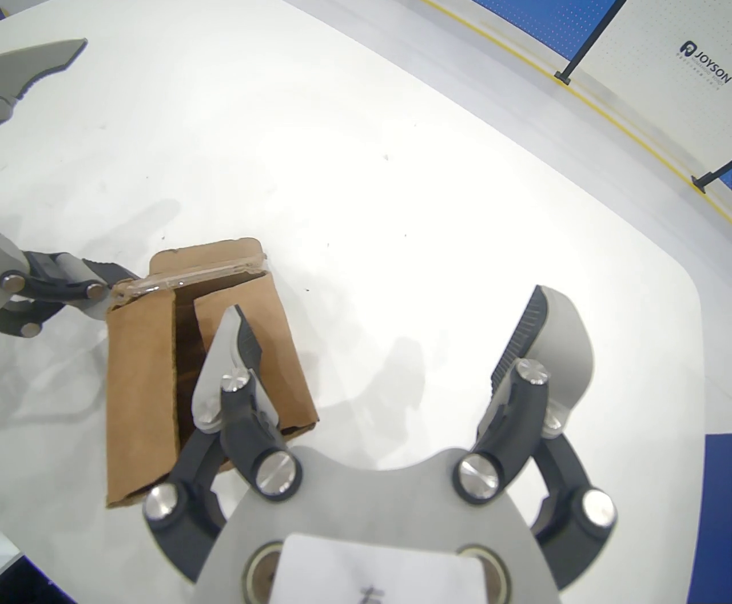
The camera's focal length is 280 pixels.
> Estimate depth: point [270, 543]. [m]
about 0.047 m
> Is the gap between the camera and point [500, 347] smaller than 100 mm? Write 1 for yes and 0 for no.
0
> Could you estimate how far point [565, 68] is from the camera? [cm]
about 219.4 cm
